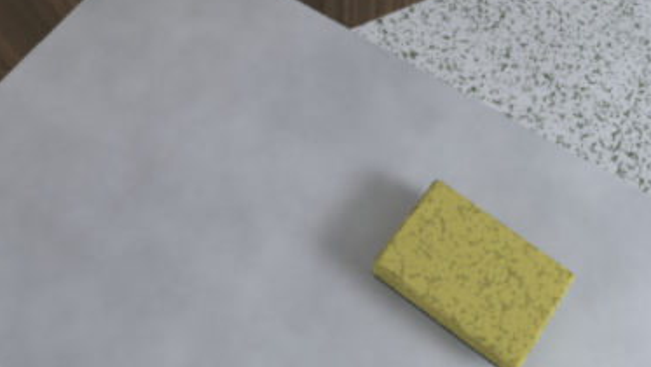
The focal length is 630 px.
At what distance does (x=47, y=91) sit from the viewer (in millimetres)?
399

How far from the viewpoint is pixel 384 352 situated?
0.337 m

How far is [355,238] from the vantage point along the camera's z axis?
35.9 centimetres

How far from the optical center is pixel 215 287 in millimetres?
353

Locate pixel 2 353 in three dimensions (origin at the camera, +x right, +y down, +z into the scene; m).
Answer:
(-0.160, 0.085, 0.348)

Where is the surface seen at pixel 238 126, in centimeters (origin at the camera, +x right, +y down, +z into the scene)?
(-5.1, -3.4, 38.6)

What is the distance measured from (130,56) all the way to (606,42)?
0.308 metres

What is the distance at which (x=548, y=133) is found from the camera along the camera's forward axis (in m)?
0.375

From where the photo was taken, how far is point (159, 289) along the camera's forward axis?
355 millimetres

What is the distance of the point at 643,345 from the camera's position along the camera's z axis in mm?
329

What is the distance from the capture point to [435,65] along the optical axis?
39.5 centimetres
